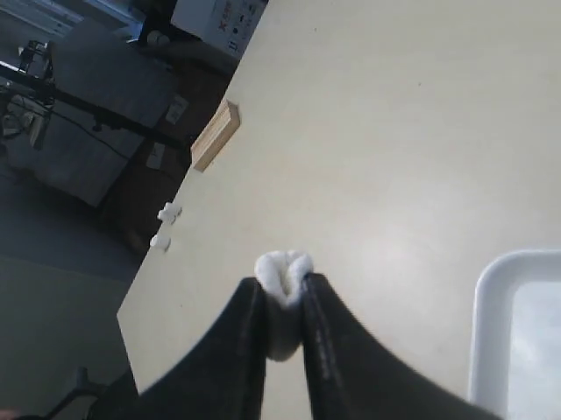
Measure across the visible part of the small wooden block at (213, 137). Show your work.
True size ≈ 11.9 cm
Opposite edges: (194, 167), (235, 106)
Apparent size = sqrt((235 - 194)^2 + (167 - 106)^2) = 73 px
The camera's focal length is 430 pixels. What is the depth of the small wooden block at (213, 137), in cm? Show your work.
Depth = focal length * true size / apparent size = 430 * 11.9 / 73 = 70.1 cm
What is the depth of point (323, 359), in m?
0.080
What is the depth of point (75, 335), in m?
1.377
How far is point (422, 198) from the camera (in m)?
0.336
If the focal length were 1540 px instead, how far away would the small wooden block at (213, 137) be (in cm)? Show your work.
Depth = focal length * true size / apparent size = 1540 * 11.9 / 73 = 251.0 cm
